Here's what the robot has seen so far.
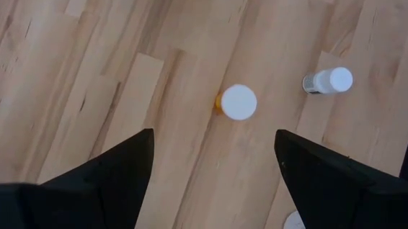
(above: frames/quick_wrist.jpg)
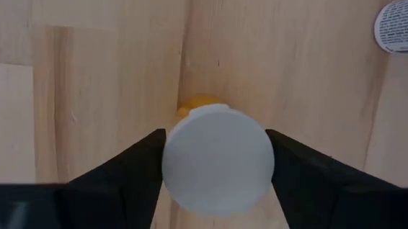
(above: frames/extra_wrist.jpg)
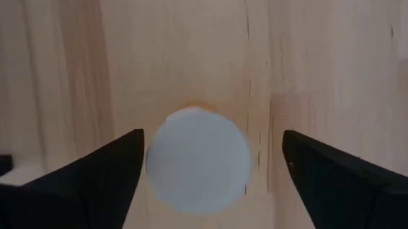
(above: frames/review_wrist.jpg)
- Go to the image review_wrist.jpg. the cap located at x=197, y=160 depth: 9.4 cm
